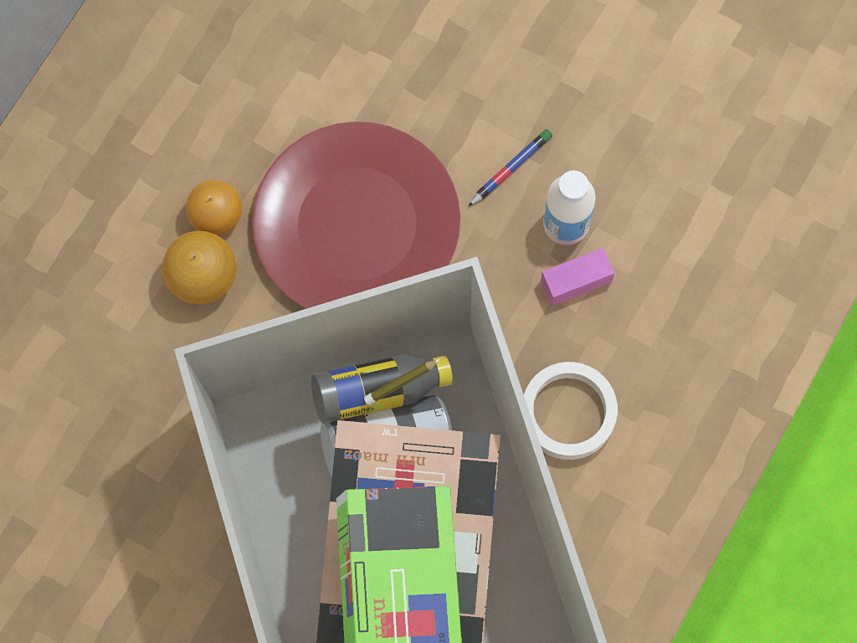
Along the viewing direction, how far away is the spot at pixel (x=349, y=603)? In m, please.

1.67 m.

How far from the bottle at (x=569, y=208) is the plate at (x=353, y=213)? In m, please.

0.25 m.

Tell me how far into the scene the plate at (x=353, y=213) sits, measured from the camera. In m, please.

1.99 m.

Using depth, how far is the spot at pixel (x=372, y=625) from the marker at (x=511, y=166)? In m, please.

0.58 m.

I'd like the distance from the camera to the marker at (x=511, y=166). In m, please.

1.99 m.

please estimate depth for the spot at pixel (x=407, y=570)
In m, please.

1.67 m.

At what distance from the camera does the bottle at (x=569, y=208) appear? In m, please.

1.88 m.

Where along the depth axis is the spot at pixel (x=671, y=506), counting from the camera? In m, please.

1.90 m.

